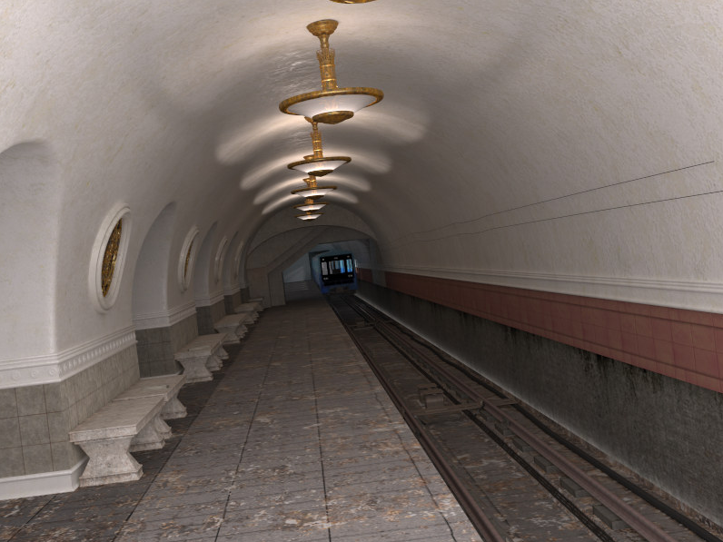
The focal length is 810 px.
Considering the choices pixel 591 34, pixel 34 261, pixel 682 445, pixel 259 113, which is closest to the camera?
pixel 591 34

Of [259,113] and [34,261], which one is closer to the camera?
[34,261]

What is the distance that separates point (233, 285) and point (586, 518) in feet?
62.1

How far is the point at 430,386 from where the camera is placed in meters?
15.1

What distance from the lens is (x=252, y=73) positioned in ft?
28.7

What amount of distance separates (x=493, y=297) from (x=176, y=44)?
9.17 metres

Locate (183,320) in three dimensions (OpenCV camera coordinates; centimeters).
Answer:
(-324, 91, 1451)

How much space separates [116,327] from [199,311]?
31.6 feet

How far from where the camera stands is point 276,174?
19.0m

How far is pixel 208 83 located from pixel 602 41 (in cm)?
393

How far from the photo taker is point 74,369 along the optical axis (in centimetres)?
750

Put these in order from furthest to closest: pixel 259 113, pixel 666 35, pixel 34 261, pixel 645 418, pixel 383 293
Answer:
pixel 383 293
pixel 259 113
pixel 645 418
pixel 34 261
pixel 666 35

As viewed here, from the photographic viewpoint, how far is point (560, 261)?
1047 centimetres

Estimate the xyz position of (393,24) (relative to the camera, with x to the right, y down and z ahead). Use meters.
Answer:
(0.31, -2.37, 7.72)

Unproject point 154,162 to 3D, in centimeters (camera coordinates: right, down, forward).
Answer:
(-236, -123, 909)

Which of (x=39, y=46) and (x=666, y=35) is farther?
(x=666, y=35)

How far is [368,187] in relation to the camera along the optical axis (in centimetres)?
2199

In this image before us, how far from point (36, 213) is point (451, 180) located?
28.5 feet

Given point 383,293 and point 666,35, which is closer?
point 666,35

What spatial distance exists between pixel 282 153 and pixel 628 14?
10.8 metres

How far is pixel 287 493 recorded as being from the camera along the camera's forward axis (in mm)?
6286

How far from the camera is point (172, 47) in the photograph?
6495 millimetres

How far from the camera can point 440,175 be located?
14.6m
